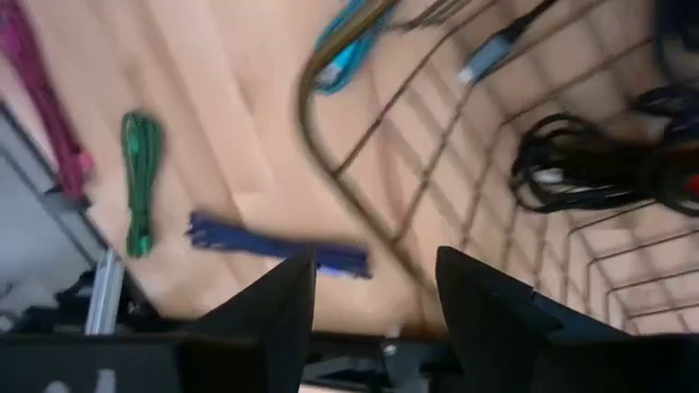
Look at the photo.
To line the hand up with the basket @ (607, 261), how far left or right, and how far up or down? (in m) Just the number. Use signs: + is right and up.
[0.161, -0.064]

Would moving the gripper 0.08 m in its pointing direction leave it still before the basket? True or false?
True

